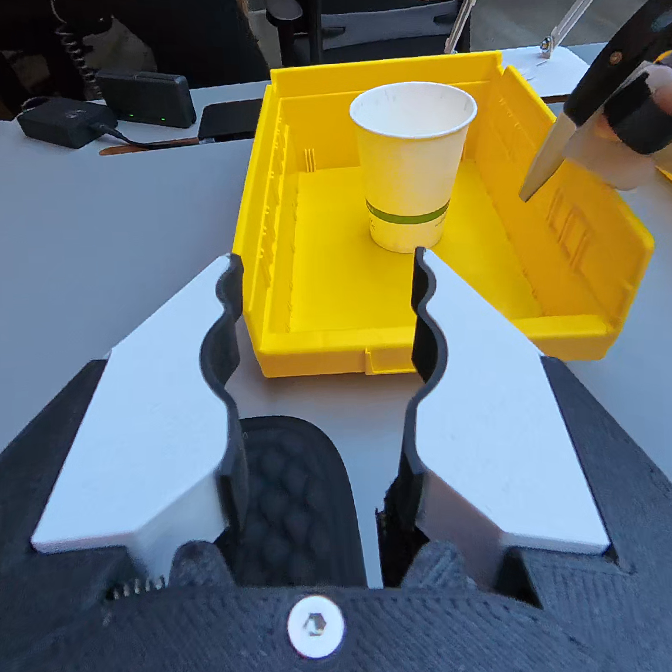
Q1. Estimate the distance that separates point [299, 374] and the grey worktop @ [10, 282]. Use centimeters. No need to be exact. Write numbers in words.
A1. twenty-nine centimetres

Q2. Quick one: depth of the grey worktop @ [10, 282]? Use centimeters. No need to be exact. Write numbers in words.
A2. forty-one centimetres

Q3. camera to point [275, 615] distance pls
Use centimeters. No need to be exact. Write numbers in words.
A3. five centimetres

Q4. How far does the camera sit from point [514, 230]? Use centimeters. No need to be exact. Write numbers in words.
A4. thirty-eight centimetres

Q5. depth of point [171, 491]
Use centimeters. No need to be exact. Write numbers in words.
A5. seven centimetres

